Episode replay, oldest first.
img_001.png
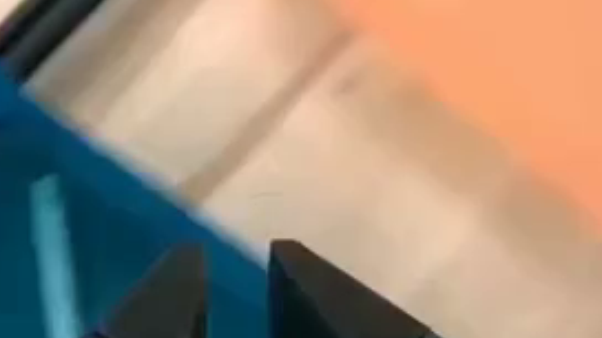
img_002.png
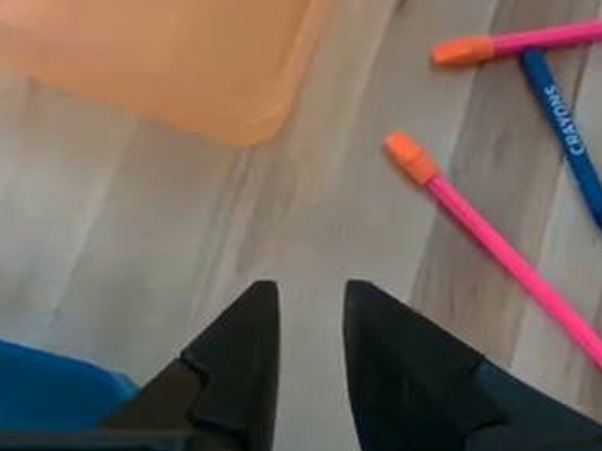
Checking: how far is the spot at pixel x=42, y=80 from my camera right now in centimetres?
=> 26.7
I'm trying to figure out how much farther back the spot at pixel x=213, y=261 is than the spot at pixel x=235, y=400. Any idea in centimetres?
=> 18.5
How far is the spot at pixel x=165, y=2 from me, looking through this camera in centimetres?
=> 27.6
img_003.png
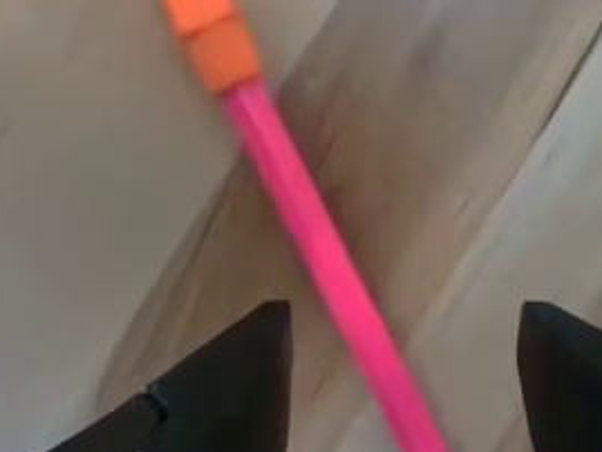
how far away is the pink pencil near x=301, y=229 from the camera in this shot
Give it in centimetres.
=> 12.4
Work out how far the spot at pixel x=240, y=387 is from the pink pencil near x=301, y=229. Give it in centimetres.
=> 5.0
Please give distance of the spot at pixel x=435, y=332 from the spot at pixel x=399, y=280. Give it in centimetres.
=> 1.2
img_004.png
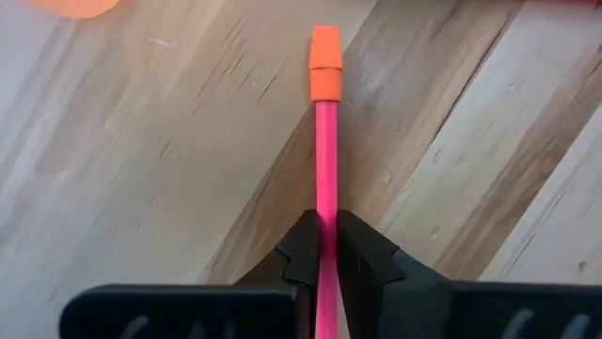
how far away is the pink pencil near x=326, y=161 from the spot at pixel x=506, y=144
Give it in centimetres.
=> 6.3
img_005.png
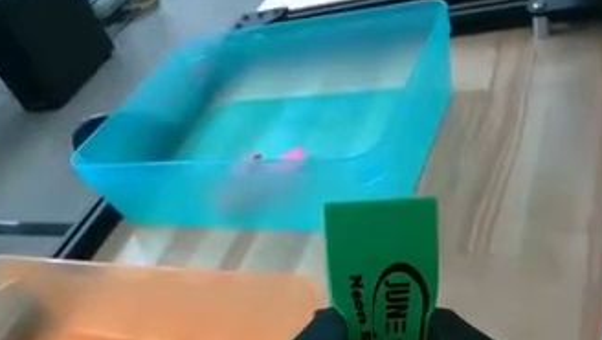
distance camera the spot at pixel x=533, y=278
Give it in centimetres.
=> 29.9
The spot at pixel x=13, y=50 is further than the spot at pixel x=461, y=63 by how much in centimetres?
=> 260.6
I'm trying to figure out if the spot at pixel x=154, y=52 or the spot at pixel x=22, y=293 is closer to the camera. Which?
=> spot at pixel x=22, y=293
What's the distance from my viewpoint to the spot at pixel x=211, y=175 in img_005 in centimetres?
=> 39.4
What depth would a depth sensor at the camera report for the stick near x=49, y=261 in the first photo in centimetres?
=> 28.4
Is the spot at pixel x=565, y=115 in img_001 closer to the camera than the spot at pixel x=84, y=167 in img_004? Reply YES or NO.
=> NO
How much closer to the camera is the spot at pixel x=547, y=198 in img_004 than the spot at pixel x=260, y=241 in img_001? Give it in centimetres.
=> 19.4
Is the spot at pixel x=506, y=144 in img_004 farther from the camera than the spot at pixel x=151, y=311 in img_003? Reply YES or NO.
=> NO
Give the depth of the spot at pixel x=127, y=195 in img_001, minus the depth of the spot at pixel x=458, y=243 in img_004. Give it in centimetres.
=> 17.5
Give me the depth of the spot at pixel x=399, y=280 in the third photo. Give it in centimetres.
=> 12.9
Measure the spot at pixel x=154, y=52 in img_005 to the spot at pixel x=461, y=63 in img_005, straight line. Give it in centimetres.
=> 308.5
